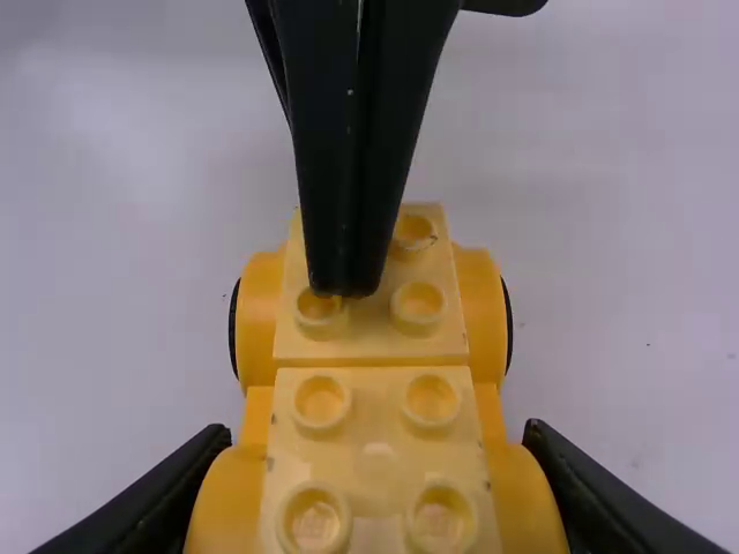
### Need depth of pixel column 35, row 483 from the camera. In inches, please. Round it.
The depth is 4 inches.

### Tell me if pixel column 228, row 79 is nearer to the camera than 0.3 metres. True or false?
true

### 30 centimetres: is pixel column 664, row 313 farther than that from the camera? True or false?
false

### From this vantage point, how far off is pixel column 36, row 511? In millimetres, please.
Roughly 98 millimetres.

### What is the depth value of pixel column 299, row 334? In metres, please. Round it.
Roughly 0.08 metres.

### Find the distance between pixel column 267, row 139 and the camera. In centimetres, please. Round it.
I'd say 18 centimetres.

